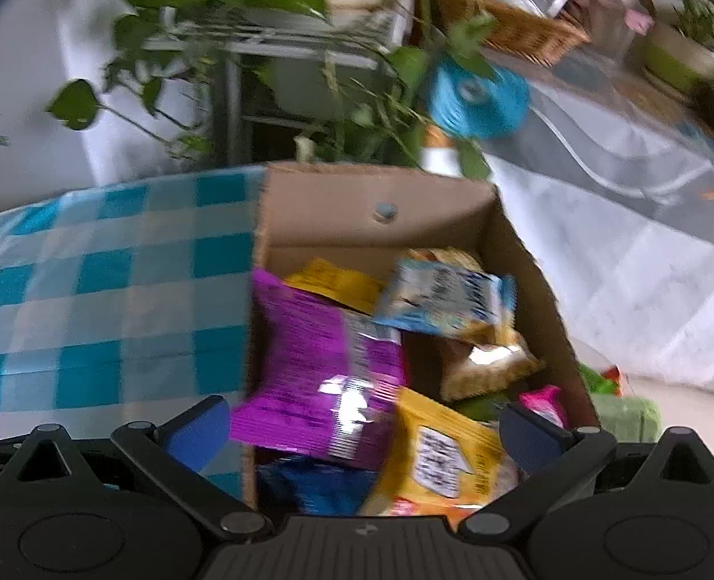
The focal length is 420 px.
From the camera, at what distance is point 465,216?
0.349 m

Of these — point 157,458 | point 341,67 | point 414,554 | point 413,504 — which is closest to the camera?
point 414,554

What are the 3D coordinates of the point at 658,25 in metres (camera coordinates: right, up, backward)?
(0.468, 0.415, -0.436)

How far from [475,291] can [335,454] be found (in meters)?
0.126

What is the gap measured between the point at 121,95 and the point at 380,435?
1.495 ft

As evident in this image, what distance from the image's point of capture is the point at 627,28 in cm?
44.2

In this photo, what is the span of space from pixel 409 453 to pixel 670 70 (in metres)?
0.686

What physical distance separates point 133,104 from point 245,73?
7.84 inches

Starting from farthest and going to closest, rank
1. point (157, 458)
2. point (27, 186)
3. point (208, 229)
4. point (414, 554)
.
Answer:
point (27, 186) > point (208, 229) > point (157, 458) > point (414, 554)

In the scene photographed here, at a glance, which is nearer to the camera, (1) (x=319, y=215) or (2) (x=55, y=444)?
(2) (x=55, y=444)

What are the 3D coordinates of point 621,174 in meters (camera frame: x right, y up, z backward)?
(0.296, 0.130, -0.396)

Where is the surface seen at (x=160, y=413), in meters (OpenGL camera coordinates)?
(-0.130, -0.081, -0.251)

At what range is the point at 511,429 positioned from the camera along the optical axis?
4.33 inches

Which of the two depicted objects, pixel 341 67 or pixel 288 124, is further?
pixel 288 124

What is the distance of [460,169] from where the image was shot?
1.494 ft

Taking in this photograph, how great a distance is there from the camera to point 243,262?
354mm

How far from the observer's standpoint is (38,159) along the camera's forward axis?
392 mm

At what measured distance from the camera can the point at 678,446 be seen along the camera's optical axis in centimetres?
6.6

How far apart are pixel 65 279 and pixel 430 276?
1.026ft

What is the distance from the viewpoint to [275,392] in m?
0.179

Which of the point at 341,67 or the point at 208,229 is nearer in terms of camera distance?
the point at 341,67

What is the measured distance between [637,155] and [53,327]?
588 mm

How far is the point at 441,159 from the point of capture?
1.431ft
